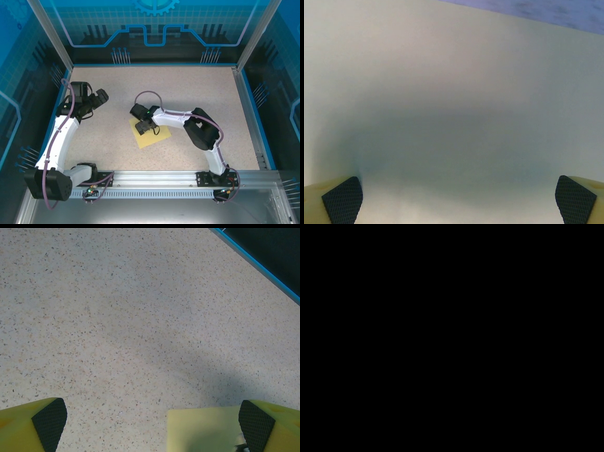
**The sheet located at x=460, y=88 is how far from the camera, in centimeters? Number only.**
9.6

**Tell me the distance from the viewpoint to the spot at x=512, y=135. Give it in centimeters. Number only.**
10.3

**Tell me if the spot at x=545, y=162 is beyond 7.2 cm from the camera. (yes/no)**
Yes.

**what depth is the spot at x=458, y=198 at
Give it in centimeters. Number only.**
10.3

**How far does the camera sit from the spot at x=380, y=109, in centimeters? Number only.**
9.2

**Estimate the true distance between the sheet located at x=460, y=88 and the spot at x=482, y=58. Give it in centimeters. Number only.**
1.8

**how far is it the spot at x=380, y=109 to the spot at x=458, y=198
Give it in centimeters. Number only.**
5.8

